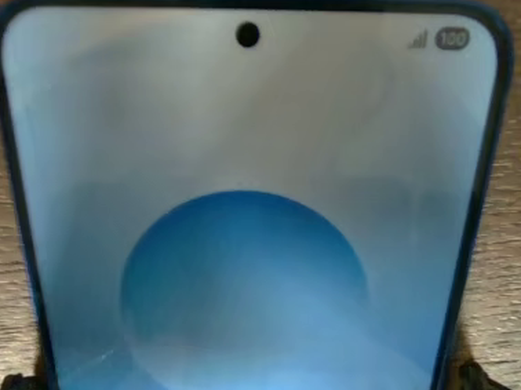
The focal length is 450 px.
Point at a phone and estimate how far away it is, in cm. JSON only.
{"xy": [251, 135], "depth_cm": 7.3}
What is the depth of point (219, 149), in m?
0.07
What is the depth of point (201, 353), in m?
0.09
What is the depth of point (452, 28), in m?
0.07
